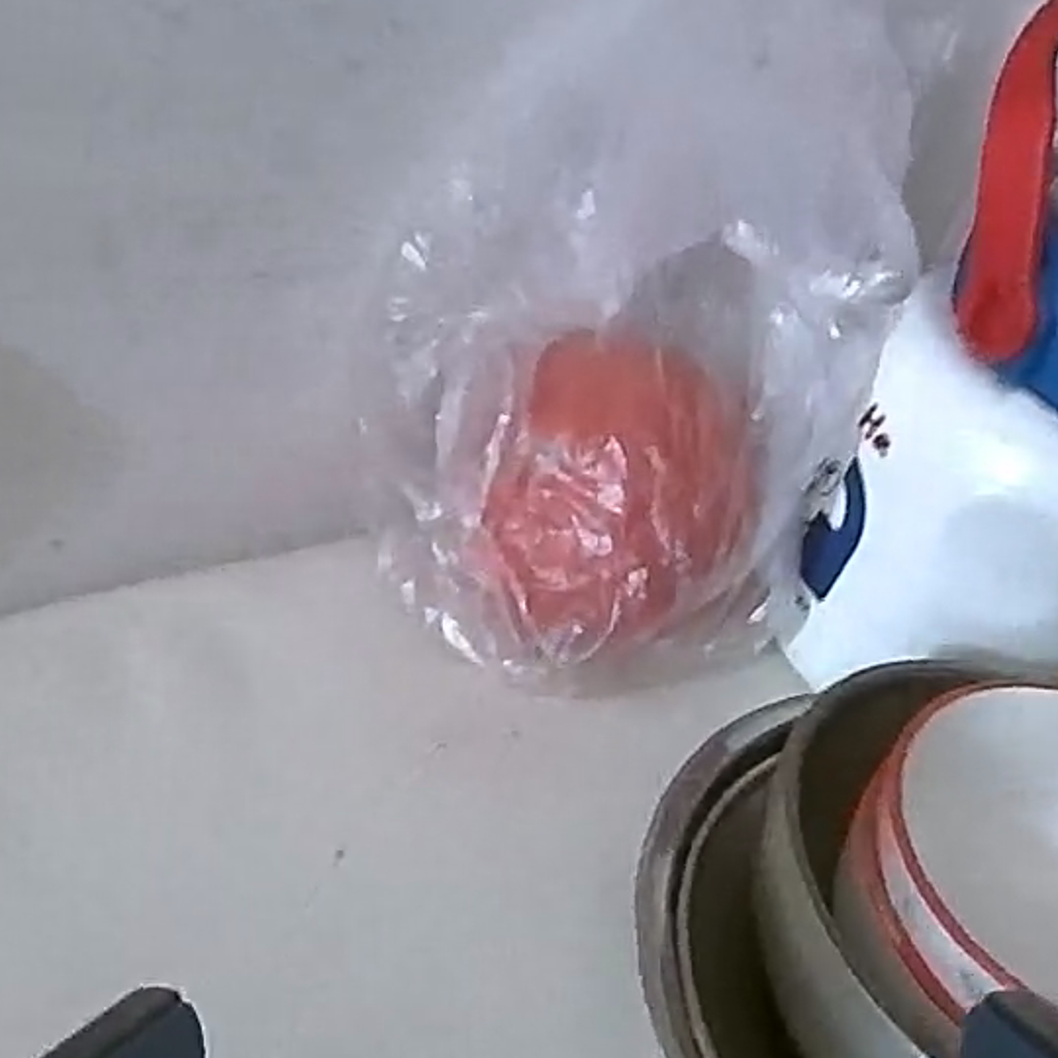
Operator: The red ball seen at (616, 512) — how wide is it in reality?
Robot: Approximately 5.6 cm.
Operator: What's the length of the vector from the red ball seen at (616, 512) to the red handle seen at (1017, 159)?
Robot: Approximately 11.7 cm.
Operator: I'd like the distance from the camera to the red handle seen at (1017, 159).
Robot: Approximately 29.4 cm.
